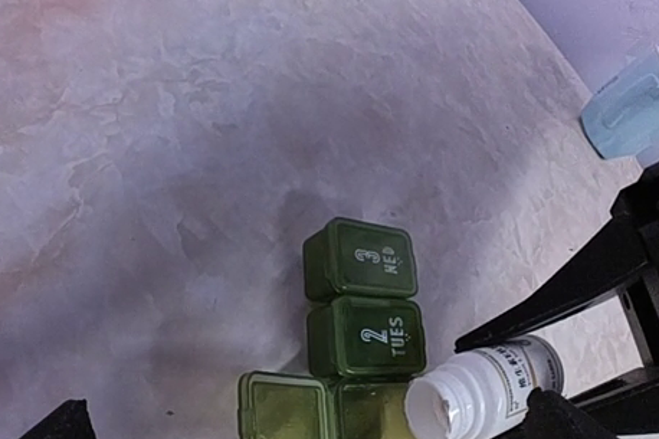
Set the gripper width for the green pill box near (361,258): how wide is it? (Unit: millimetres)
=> 28
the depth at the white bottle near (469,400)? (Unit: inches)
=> 5.7
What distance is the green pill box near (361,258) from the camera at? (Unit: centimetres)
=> 18.3
